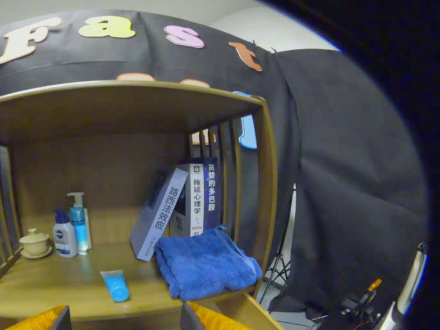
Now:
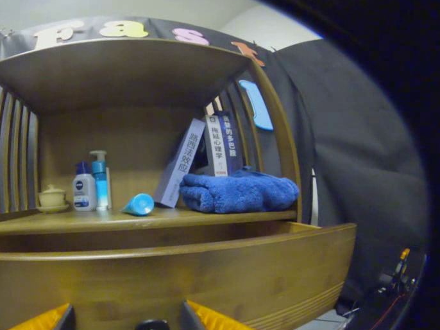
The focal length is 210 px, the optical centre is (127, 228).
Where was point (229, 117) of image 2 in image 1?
[215, 164]
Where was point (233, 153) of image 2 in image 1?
[211, 207]
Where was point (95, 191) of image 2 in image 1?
[76, 239]
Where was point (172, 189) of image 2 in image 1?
[148, 245]
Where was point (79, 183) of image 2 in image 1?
[59, 232]
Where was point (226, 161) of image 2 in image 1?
[204, 216]
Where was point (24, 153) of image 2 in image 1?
[1, 202]
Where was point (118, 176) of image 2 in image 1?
[96, 215]
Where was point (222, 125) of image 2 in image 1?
[205, 176]
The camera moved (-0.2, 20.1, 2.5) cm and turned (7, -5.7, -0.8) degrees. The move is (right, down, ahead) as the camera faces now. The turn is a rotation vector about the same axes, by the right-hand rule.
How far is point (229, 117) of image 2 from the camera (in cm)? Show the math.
Match in image 1: (215, 164)
Lens distortion: too large to triangulate
Estimated depth ≈ 39.8 cm
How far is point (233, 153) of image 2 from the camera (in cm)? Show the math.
Match in image 1: (211, 207)
Lens distortion: too large to triangulate
Estimated depth ≈ 41.3 cm
